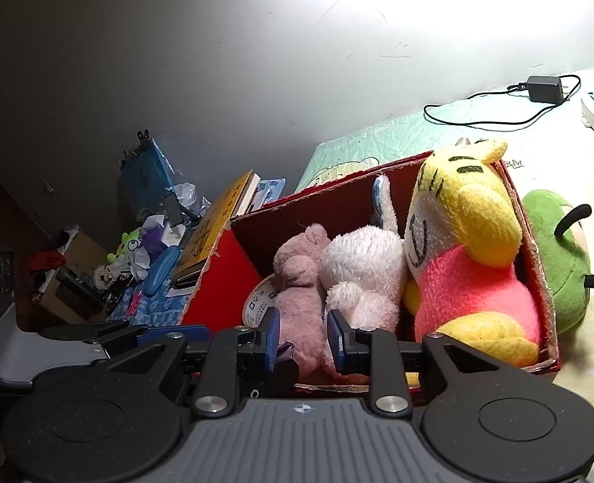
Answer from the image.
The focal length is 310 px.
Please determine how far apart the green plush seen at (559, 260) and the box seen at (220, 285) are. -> 32.1 cm.
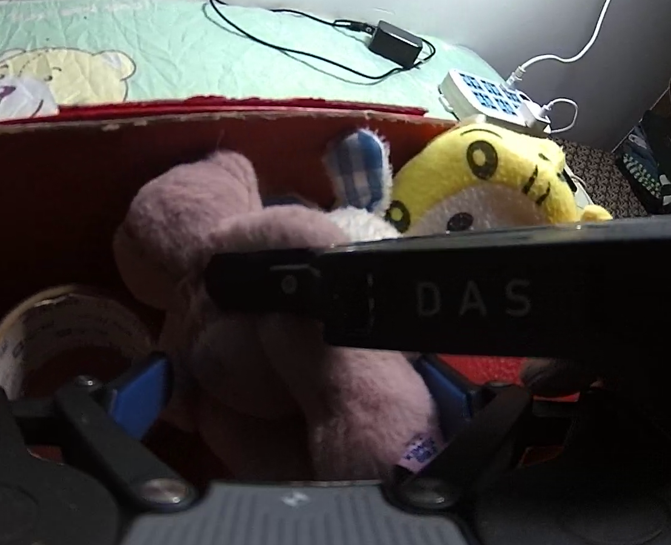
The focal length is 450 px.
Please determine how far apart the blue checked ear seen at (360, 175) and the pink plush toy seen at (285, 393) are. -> 11.4 cm.
